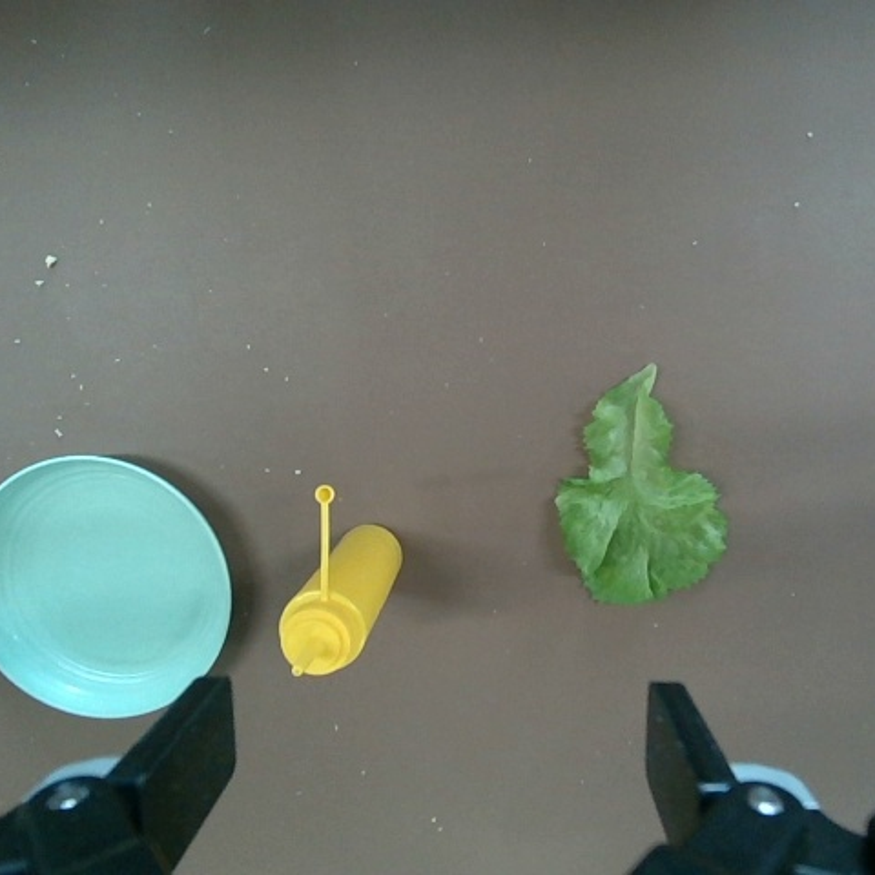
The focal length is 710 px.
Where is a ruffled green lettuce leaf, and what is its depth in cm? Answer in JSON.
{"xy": [638, 504], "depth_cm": 49.9}
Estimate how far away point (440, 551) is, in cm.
52.1
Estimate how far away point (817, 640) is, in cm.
52.3
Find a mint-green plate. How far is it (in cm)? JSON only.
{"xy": [95, 584], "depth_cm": 52.5}
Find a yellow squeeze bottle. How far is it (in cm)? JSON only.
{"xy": [339, 600], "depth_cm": 38.1}
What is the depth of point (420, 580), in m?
0.52
